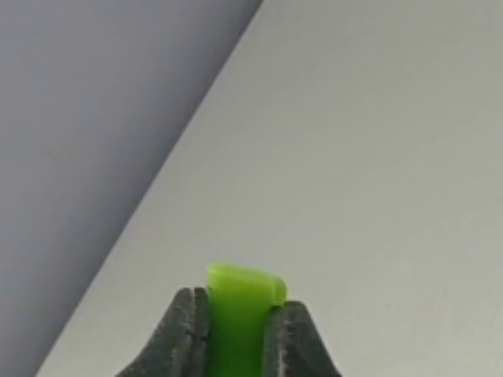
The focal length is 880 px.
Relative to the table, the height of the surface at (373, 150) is 0 centimeters.
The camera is 32 centimeters above the table.
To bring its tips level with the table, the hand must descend 24 centimeters.
